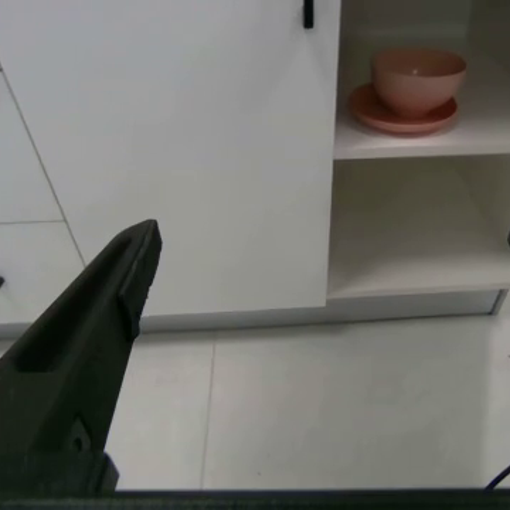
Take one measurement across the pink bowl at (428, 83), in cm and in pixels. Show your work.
True span ≈ 12.4 cm
Opposite edges: (373, 83), (461, 83)
Apparent span = 461 − 373 = 88 px
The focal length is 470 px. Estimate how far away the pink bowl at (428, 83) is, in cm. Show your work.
Distance = focal length × true span / apparent span = 470 × 12.4 / 88 = 66.2 cm
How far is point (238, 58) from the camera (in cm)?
53.2
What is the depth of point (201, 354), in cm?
85.1
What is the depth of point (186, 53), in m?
0.524
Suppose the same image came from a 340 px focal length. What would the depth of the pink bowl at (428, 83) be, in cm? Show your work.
Distance = focal length × true span / apparent span = 340 × 12.4 / 88 = 47.9 cm
